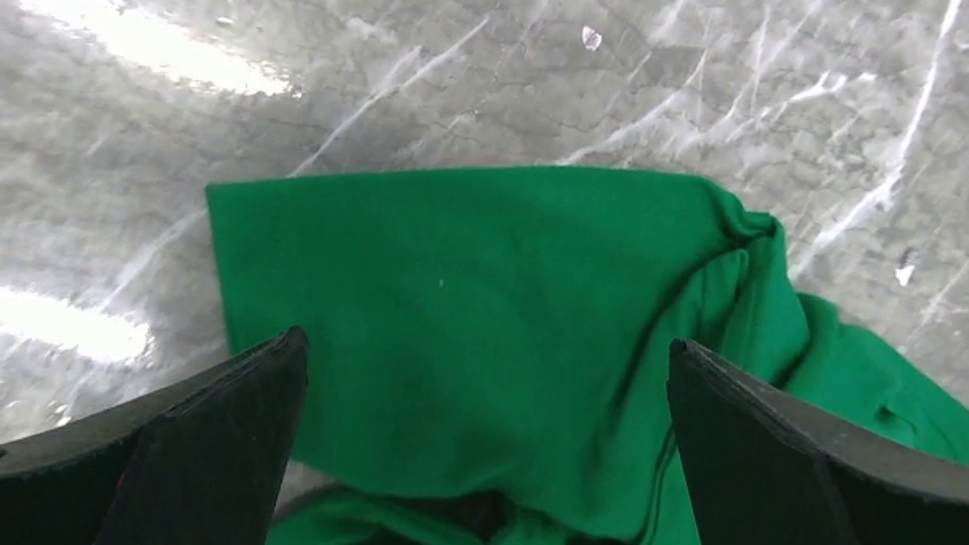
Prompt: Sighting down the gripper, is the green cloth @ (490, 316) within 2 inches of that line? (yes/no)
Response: yes

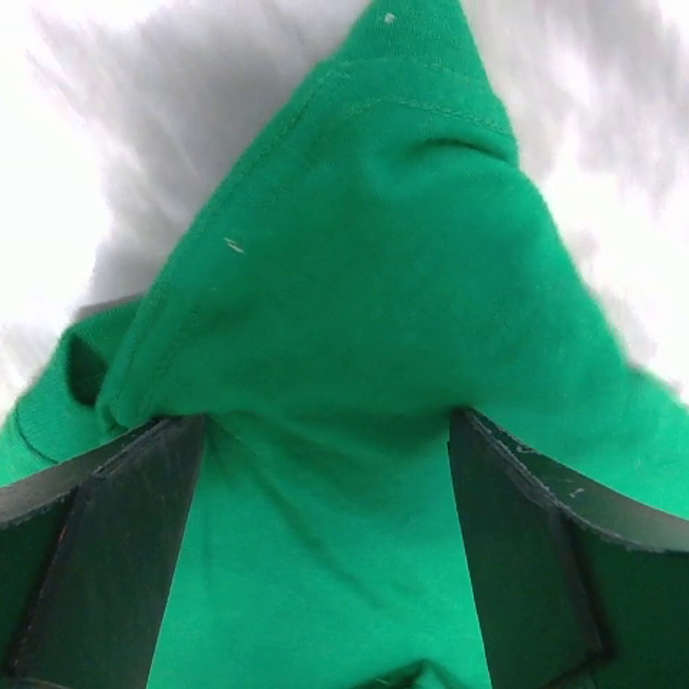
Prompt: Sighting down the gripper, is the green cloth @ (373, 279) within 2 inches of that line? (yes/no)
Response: yes

